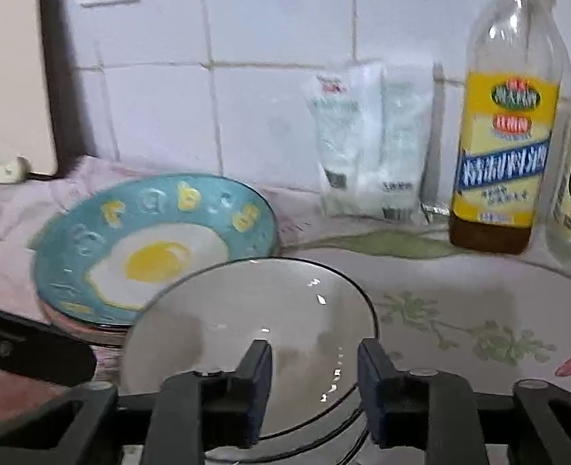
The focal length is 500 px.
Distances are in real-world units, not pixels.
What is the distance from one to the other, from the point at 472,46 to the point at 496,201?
13.0 centimetres

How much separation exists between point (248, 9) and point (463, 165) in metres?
0.247

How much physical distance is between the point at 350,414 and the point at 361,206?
0.285 metres

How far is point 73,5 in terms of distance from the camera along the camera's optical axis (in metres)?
0.511

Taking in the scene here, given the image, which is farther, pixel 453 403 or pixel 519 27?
pixel 519 27

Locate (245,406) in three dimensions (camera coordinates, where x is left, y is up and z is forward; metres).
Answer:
(0.009, -0.036, 0.100)

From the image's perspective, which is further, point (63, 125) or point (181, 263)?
point (63, 125)

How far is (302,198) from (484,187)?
19.4cm

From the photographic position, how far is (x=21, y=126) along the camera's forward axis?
1.870 feet

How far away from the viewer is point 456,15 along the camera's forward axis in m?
0.384

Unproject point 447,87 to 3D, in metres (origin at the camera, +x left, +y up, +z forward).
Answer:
(-0.143, 0.129, 0.419)

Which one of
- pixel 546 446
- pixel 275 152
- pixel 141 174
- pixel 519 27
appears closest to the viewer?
pixel 546 446

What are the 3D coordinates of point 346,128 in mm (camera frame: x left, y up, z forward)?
(-54, 91, 436)

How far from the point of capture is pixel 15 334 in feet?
0.444

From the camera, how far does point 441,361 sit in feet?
1.073

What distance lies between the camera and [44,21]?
50.5cm

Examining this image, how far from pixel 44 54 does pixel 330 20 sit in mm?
337

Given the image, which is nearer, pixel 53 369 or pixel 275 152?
pixel 53 369

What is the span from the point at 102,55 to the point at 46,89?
7.9 cm

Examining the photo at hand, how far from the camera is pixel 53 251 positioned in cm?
39.2

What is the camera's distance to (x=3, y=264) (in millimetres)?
451

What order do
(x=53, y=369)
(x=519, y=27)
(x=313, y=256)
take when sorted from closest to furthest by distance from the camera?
(x=53, y=369), (x=519, y=27), (x=313, y=256)

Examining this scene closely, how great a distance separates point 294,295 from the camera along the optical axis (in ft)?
0.833
